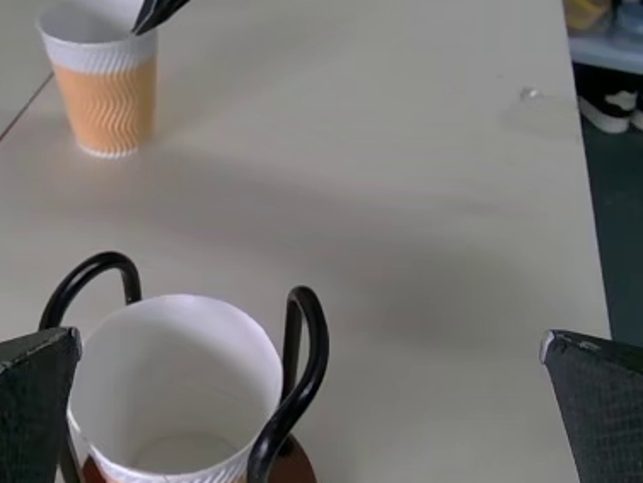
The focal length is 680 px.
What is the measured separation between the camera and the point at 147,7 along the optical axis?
0.351 meters

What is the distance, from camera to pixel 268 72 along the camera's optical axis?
0.506 m

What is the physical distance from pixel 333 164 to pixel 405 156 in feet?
0.162

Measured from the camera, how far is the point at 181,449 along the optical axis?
27.8cm

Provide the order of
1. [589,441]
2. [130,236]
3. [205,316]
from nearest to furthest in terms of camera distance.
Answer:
1. [589,441]
2. [205,316]
3. [130,236]

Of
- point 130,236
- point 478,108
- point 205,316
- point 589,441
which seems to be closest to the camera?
point 589,441

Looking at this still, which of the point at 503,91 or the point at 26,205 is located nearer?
the point at 26,205

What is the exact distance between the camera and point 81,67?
0.368 m

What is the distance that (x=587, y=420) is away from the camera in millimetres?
92

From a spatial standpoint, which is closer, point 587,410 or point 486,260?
point 587,410

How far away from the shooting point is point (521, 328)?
35.8 centimetres

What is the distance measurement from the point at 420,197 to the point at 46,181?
22.7cm

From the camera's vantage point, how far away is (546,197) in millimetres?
443

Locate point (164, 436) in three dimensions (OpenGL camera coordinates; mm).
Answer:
(-68, -84, -281)

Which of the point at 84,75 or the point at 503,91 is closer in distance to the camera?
the point at 84,75

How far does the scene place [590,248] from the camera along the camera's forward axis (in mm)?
414

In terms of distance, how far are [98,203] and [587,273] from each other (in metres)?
0.283

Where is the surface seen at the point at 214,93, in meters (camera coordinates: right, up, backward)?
(-0.076, 0.104, -0.479)

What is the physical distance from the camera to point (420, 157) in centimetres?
45.5

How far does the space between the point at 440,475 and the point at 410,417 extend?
0.030 meters

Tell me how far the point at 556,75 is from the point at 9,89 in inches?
16.08

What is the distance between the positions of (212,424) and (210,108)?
254mm

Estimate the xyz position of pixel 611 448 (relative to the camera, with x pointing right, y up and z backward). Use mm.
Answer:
(36, -26, -87)
